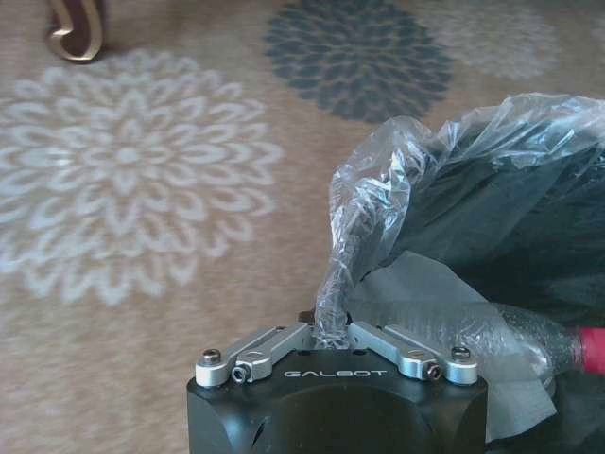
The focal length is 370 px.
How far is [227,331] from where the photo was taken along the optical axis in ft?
1.50

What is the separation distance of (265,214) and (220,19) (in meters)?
0.43

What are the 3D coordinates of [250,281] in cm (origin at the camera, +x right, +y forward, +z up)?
(-7.1, 49.0, -6.4)

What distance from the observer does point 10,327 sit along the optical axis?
422 mm

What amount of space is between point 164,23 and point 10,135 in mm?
329

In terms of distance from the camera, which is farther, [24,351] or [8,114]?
[8,114]

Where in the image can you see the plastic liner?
[378,208]

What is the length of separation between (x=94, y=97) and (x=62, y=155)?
115 mm

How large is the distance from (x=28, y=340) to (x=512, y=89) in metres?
0.91

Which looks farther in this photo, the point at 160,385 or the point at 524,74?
the point at 524,74

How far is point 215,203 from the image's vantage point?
53.2 cm

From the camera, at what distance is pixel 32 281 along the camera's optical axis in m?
0.45

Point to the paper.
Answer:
[416, 293]

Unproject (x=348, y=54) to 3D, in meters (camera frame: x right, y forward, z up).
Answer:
(0.085, 0.715, 0.344)

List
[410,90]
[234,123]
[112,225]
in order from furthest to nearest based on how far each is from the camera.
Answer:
[410,90] → [234,123] → [112,225]

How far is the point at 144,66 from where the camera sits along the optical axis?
2.045 ft

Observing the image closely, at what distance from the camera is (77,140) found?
21.36 inches

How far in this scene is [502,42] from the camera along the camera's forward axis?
0.81 metres

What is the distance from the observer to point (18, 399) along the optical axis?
1.292ft

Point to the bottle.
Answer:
[529, 335]
